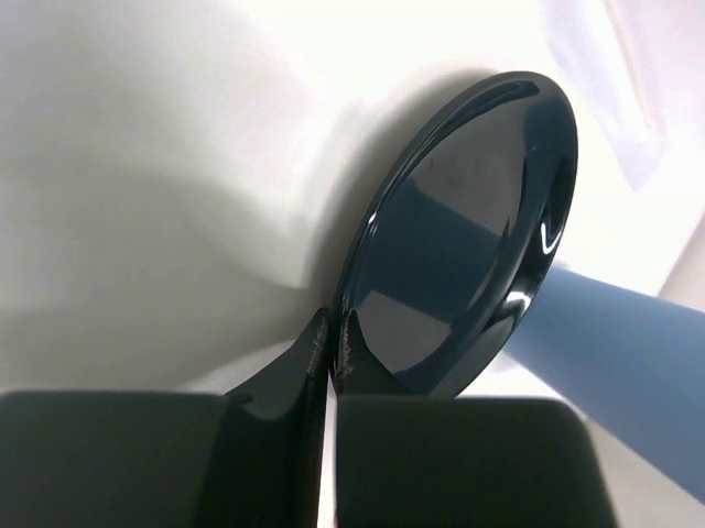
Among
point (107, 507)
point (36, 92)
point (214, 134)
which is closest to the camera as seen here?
point (107, 507)

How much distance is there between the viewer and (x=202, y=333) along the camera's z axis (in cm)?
12.1

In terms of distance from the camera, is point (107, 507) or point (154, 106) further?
point (154, 106)

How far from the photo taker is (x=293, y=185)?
121 millimetres

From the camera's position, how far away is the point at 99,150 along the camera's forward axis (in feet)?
0.282

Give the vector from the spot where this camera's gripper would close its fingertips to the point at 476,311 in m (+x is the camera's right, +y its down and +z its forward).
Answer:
(0.068, 0.005, 0.065)

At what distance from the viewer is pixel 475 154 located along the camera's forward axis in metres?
0.166

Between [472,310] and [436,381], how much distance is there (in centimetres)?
3.8

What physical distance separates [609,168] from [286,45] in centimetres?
25.6

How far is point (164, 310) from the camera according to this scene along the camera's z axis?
0.110 m

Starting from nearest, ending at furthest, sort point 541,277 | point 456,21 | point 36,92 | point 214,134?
point 36,92 → point 214,134 → point 456,21 → point 541,277

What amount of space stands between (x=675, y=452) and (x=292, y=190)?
20.6 cm

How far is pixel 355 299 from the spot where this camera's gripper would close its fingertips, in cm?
0.9

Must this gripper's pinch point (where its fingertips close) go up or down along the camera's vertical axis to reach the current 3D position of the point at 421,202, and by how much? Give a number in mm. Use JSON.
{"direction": "up", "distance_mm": 40}

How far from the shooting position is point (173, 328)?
11.4 cm

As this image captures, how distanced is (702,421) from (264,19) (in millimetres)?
225

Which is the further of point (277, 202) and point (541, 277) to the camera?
point (541, 277)

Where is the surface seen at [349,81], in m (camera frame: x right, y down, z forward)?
(-0.001, -0.051, 0.118)

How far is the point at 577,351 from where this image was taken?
227 millimetres

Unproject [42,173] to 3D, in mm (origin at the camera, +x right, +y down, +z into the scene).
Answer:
(-59, -18, 81)

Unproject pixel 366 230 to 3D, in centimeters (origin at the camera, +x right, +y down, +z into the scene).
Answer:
(0.4, -1.1, 13.0)

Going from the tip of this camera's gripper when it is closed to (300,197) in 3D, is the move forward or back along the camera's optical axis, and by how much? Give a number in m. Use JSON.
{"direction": "back", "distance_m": 0.026}

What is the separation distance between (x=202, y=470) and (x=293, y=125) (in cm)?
9.6

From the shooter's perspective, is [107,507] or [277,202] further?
[277,202]

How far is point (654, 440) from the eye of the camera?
0.200m

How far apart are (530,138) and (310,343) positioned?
13.7cm

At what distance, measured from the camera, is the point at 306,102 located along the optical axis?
11.2 centimetres
